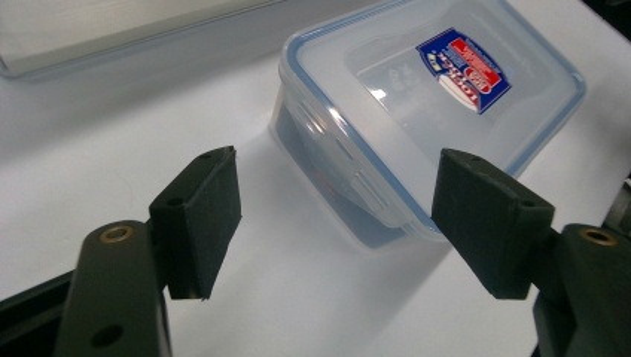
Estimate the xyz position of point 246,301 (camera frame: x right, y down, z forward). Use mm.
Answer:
(-35, 62, 163)

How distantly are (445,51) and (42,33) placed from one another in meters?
0.23

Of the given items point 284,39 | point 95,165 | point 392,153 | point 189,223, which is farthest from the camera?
point 284,39

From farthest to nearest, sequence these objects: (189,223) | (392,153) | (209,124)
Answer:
(209,124)
(392,153)
(189,223)

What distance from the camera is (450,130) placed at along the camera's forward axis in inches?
6.27

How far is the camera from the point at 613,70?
398 millimetres

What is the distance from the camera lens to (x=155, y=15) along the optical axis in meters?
0.21

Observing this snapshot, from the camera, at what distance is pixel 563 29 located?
15.84 inches

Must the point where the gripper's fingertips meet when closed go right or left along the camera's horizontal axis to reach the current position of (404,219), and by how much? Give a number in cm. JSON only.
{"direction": "right", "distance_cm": 2.8}

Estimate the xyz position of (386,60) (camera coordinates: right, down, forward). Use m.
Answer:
(0.036, -0.061, 0.166)

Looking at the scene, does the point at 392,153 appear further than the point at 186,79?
No

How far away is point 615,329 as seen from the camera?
0.05 m

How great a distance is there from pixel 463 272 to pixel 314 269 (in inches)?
3.99

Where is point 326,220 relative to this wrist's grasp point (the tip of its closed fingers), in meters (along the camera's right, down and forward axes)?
(-0.003, 0.023, 0.083)

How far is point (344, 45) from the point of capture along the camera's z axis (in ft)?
0.53

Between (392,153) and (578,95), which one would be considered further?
(578,95)

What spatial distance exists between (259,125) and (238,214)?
107mm

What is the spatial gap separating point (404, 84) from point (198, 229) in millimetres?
126

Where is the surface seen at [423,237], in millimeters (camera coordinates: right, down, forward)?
(46, 25, 139)

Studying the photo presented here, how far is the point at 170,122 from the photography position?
0.19 meters

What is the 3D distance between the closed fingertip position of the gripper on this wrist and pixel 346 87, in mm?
60

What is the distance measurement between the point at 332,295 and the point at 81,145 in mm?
157

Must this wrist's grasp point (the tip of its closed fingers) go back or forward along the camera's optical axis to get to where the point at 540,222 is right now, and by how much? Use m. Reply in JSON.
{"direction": "back", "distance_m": 0.039}

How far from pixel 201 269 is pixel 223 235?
0.056ft

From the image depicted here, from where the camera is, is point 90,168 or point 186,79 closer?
point 90,168

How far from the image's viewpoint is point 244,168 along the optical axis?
0.19 metres

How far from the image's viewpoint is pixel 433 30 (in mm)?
188
